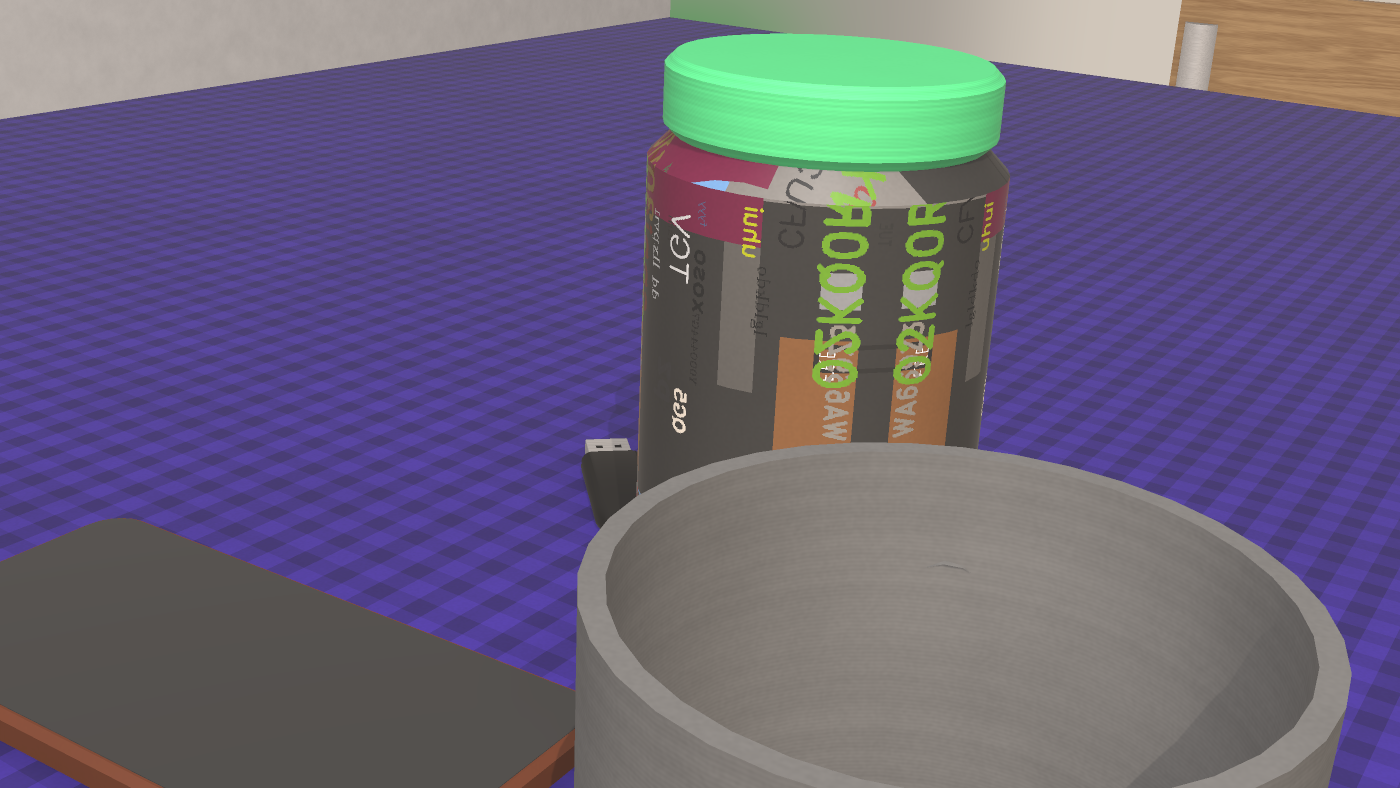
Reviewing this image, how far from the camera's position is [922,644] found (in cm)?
20.9

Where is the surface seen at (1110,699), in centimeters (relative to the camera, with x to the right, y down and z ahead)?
(5.3, 3.9, 19.8)

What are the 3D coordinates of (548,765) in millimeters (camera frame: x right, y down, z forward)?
(-29, 70, 290)

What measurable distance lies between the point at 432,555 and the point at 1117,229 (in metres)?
0.433

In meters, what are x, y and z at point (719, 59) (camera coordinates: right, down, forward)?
(0.004, -0.063, 0.287)

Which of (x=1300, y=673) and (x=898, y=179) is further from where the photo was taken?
(x=898, y=179)

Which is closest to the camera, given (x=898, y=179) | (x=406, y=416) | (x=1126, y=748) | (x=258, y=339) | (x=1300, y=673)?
(x=1300, y=673)

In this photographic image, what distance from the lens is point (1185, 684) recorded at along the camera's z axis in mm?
187

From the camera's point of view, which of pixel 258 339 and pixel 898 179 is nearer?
pixel 898 179

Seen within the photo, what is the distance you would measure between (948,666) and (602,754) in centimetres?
7.2

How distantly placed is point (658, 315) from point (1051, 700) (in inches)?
4.80

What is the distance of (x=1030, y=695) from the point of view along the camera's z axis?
206 millimetres

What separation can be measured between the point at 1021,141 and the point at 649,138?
0.216 meters

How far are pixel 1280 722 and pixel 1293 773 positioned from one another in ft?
0.106

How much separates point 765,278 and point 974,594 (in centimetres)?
9.0

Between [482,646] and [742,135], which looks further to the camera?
[482,646]

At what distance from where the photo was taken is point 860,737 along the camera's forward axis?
21.4 cm

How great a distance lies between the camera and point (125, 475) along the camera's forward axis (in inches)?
16.39

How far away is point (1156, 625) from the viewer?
0.190 metres

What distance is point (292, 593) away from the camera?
344 millimetres

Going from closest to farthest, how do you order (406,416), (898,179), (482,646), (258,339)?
(898,179) → (482,646) → (406,416) → (258,339)

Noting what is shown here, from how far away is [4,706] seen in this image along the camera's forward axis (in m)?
0.298

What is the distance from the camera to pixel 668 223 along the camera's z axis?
289mm
